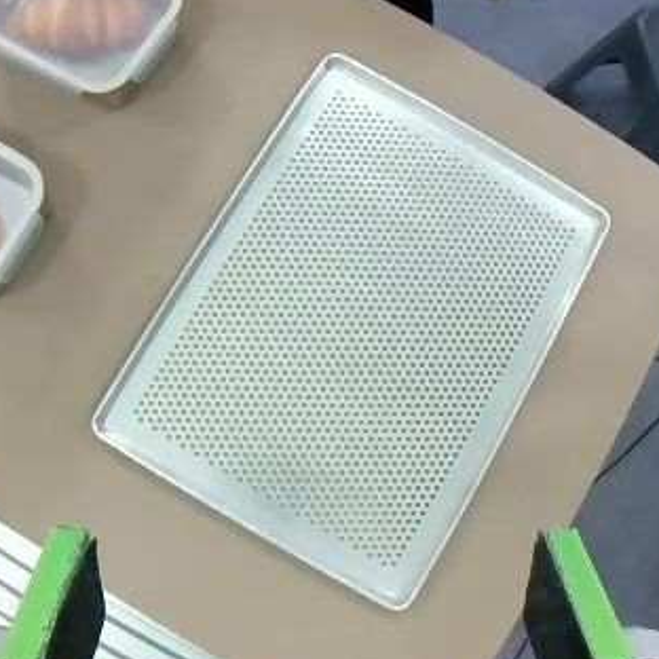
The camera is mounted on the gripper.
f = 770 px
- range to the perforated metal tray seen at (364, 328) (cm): 65.2
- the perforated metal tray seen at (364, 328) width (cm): 30.9
